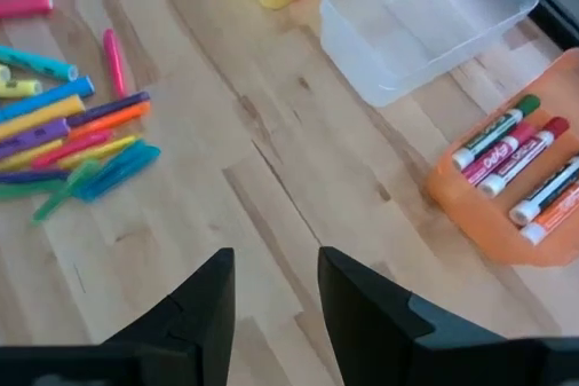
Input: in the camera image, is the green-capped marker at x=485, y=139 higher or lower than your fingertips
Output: higher
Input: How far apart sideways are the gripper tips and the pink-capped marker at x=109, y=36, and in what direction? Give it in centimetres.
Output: 16.8 centimetres to the left
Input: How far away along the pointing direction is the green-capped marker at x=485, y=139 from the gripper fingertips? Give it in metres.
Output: 0.268 metres
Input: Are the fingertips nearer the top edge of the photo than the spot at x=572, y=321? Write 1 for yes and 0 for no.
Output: 1
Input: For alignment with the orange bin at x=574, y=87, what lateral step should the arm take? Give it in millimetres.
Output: 312 millimetres to the right
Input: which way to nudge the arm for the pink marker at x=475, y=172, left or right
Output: right
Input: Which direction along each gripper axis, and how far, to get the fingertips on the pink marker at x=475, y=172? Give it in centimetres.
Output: 20.6 centimetres to the right, 4.1 centimetres down, 24.7 centimetres forward
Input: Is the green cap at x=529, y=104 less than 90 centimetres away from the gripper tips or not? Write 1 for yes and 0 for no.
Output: 1
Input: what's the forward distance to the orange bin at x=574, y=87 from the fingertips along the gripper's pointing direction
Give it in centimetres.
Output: 28.8 centimetres
